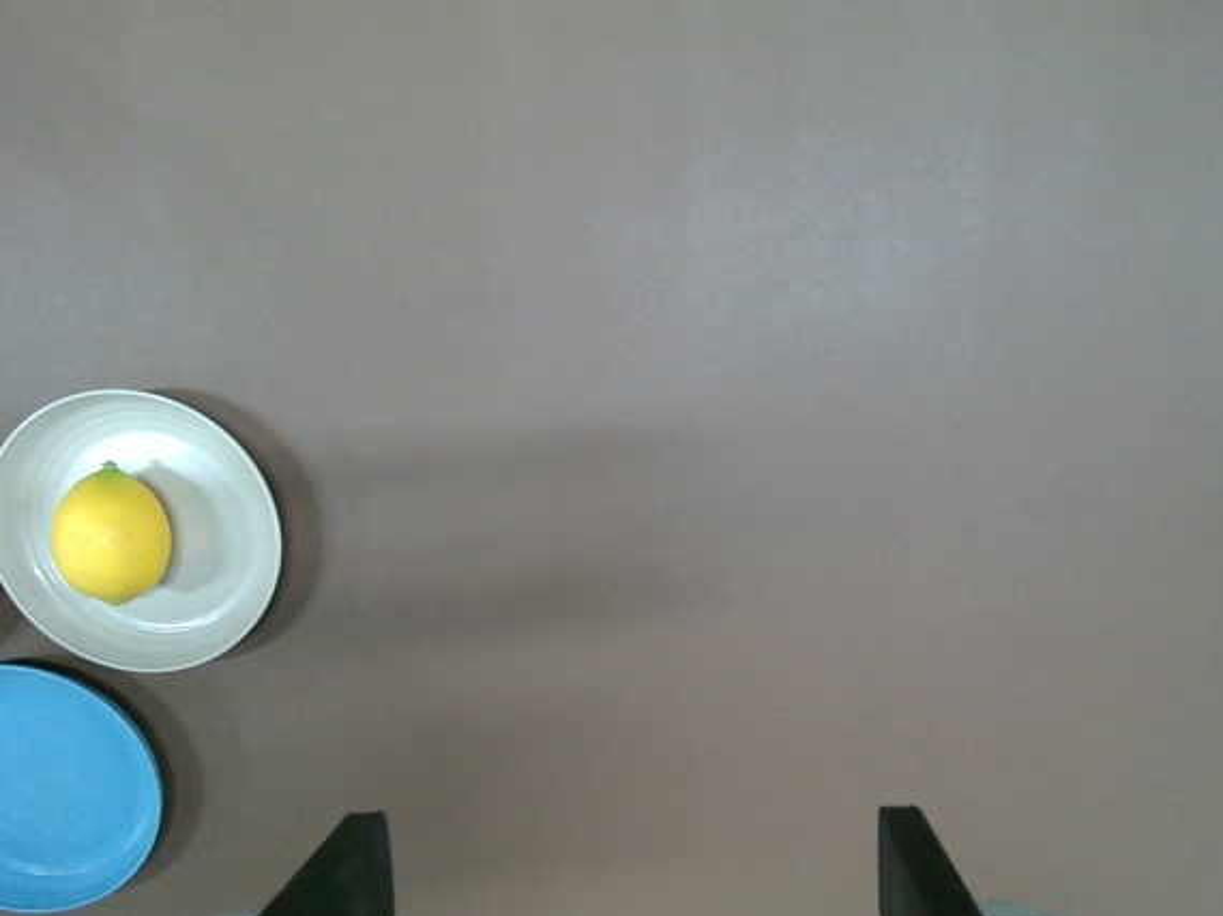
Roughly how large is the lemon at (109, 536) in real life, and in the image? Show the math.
Real size ≈ 7.8 cm
Edge pixels: (66, 493), (157, 584)
Size in the image = √((157 − 66)² + (584 − 493)²) = 129 px
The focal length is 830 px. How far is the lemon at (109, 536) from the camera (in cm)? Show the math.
Depth = focal length × real size / size in the image = 830 × 7.8 / 129 = 50.2 cm
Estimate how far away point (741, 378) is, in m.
0.568
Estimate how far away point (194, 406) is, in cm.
56.7
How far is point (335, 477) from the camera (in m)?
0.579
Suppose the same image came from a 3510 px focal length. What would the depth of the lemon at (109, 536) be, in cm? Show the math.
Depth = focal length × real size / size in the image = 3510 × 7.8 / 129 = 212.2 cm
